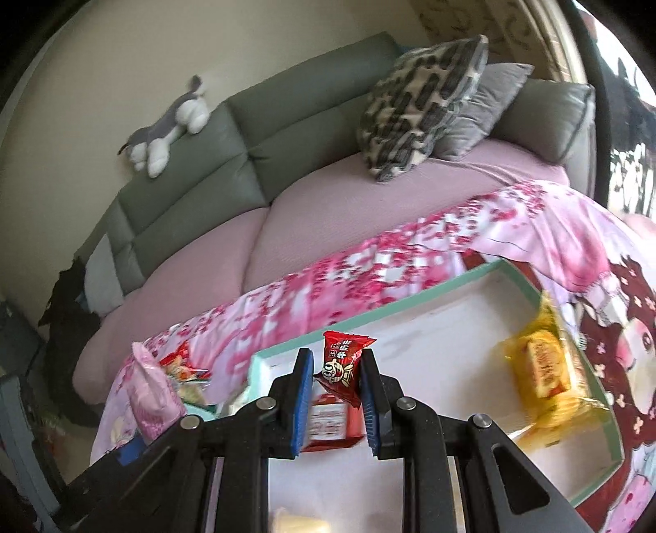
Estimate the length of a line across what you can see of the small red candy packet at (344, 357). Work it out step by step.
True span: about 3.0 cm
Opposite edges: (335, 395), (350, 334)
Span in pixels = sqrt((350 - 335)^2 + (395 - 334)^2) = 63 px
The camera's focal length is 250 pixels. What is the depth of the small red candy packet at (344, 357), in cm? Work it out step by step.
Distance = focal length * true span / span in pixels = 250 * 3.0 / 63 = 11.9 cm
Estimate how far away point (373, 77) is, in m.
0.70
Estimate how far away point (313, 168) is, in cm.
80.4
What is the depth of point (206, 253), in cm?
70.3
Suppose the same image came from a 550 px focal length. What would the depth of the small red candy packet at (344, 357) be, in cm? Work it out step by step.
Distance = focal length * true span / span in pixels = 550 * 3.0 / 63 = 26.2 cm
